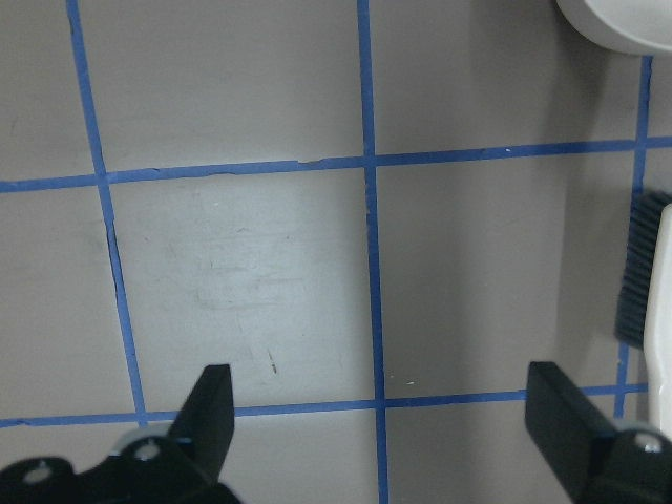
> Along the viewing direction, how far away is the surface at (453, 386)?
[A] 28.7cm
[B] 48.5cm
[B]
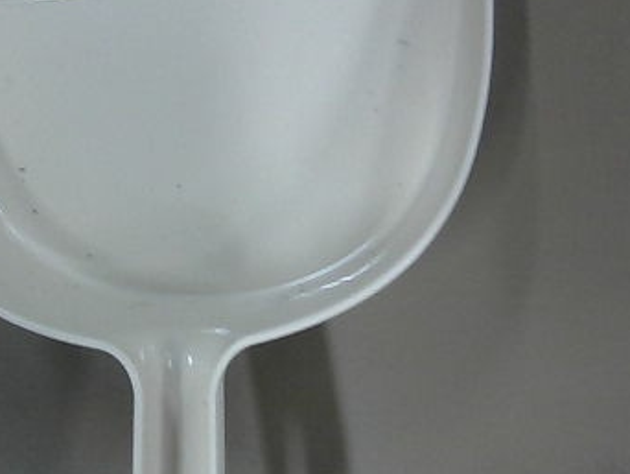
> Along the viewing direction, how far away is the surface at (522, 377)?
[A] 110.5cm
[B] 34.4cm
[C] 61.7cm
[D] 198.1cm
[B]
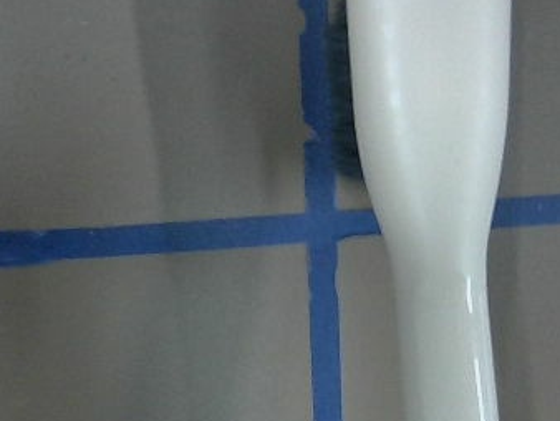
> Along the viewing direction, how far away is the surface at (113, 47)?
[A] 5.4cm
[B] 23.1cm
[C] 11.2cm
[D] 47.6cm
[B]
